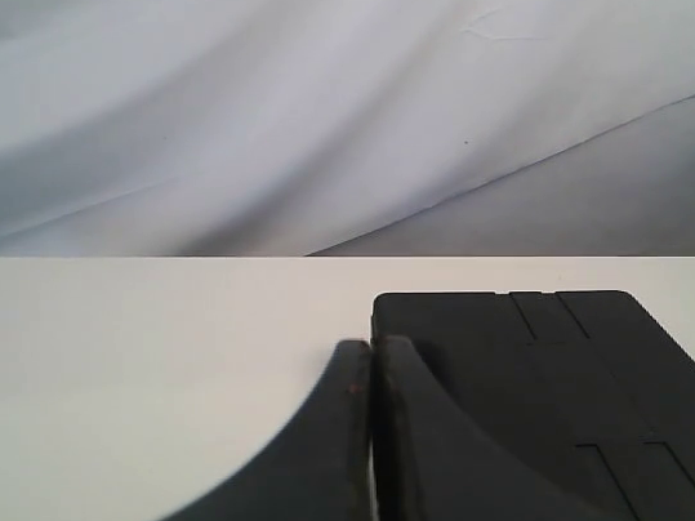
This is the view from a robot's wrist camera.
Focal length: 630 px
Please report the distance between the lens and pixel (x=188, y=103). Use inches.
33.5 in

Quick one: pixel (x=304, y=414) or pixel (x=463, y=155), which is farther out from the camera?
Pixel (x=463, y=155)

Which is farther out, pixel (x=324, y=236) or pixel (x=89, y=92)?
Pixel (x=324, y=236)

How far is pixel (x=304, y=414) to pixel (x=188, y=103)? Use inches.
32.4 in

